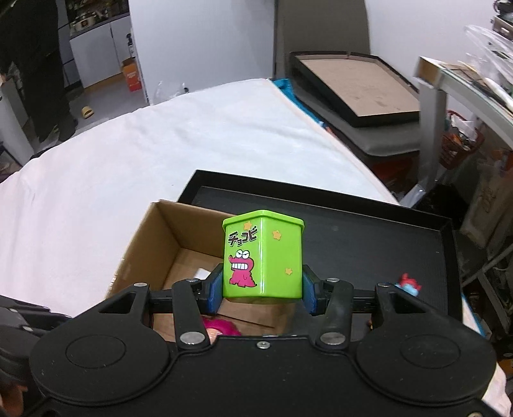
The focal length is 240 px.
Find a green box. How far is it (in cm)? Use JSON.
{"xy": [263, 257], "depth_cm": 11.5}
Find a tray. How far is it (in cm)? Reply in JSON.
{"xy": [369, 225], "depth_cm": 32.7}
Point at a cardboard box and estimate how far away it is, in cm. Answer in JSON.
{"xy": [144, 244], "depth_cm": 21.9}
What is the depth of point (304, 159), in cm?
41.7
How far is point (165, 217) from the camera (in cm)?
24.7
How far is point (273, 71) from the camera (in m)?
1.554
